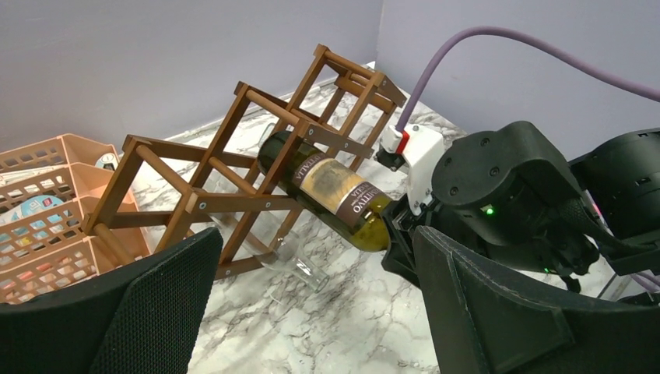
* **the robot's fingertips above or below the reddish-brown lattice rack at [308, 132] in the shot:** Below.
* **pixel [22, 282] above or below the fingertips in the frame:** Below.
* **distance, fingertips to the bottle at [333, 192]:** 249 mm.
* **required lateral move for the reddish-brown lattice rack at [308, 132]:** Left.
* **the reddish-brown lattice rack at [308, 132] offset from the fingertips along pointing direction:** 231 mm.
